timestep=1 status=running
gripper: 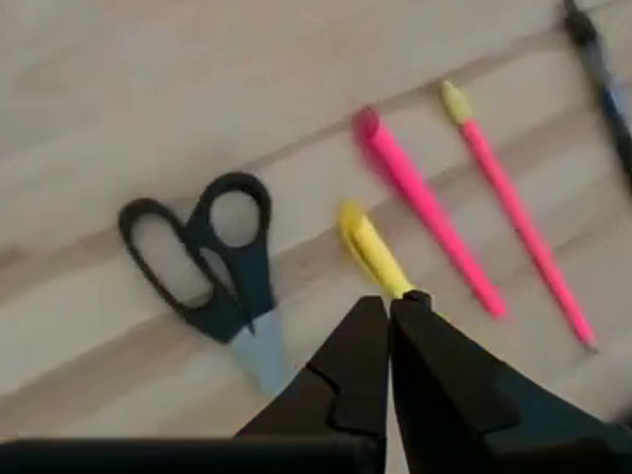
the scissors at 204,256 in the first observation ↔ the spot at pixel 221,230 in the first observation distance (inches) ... 0.6
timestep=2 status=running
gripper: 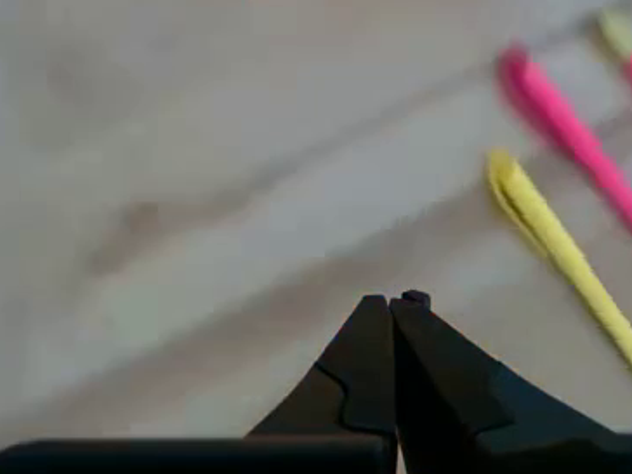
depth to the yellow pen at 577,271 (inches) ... 9.6
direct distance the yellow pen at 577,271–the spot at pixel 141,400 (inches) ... 7.7
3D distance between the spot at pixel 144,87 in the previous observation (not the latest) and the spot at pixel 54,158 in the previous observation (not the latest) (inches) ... 2.0
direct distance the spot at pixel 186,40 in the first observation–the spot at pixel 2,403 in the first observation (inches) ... 7.1
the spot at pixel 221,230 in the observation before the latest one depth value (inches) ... 10.5
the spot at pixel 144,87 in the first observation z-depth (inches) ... 10.0
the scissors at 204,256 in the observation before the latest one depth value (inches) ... 10.4
